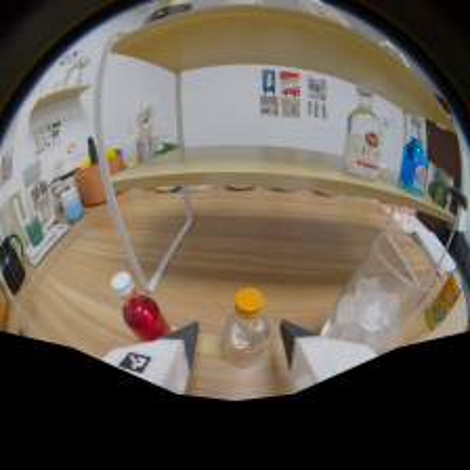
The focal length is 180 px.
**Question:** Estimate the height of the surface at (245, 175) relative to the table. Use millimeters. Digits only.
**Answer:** 156

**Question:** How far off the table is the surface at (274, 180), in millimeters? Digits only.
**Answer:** 152

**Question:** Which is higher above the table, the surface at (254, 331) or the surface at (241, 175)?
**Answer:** surface at (241, 175)

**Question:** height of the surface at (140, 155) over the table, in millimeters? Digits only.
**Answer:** 134

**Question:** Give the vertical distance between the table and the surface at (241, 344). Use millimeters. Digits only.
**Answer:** 58

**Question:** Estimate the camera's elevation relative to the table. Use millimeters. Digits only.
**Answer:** 190

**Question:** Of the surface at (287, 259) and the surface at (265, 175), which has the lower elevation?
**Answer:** surface at (287, 259)

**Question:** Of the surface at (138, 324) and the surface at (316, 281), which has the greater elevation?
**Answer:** surface at (138, 324)

